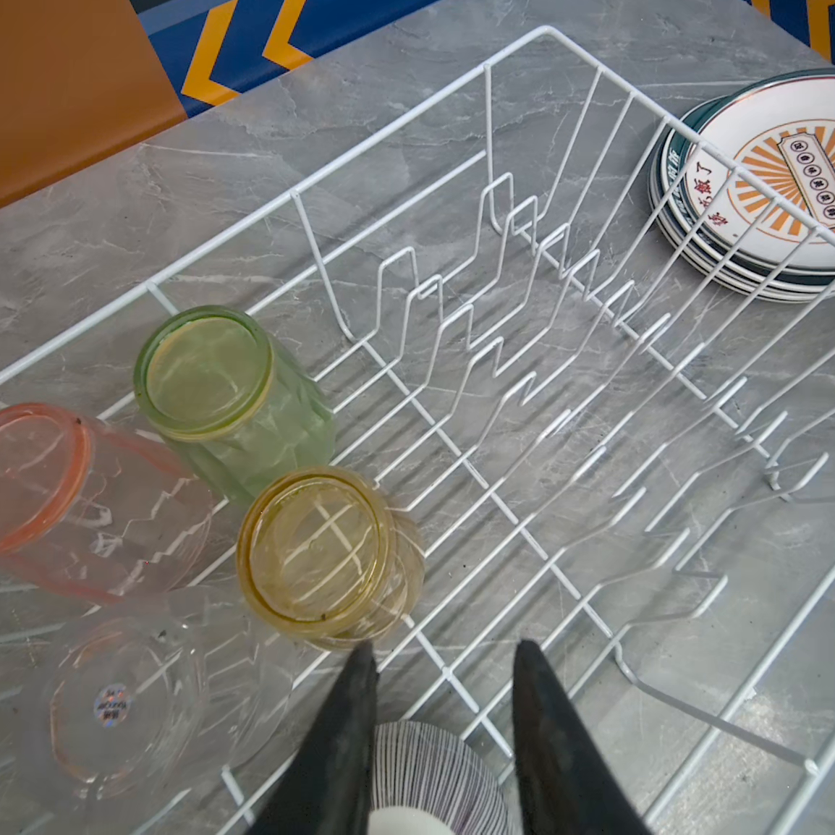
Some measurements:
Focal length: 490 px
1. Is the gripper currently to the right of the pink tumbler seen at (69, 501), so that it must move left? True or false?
True
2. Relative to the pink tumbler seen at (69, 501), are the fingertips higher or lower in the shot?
Lower
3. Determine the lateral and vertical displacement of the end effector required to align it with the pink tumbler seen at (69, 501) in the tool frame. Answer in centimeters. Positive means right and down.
(-15.4, 4.1)
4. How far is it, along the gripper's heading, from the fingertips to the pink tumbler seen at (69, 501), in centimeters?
10.2
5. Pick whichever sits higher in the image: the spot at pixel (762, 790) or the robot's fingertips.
The robot's fingertips
